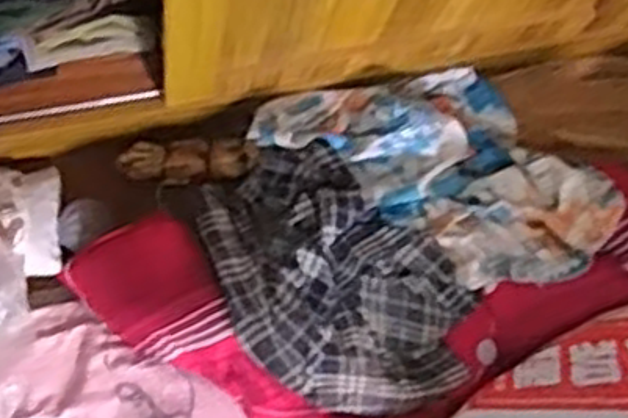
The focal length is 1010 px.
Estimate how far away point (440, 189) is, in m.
1.119
